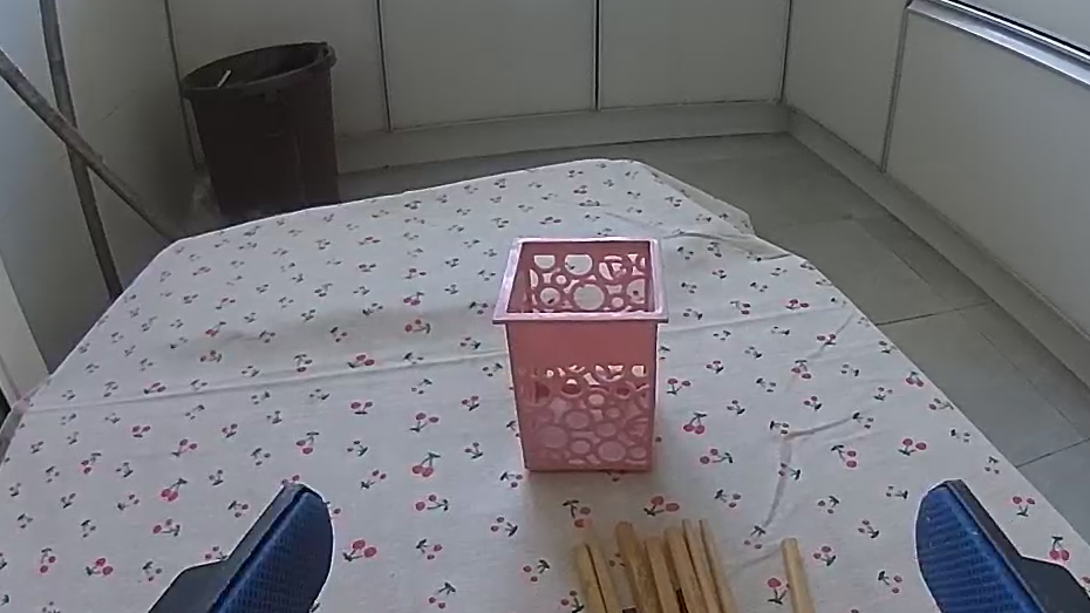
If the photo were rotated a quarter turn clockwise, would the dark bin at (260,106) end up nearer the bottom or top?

top

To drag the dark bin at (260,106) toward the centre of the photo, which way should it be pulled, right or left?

right

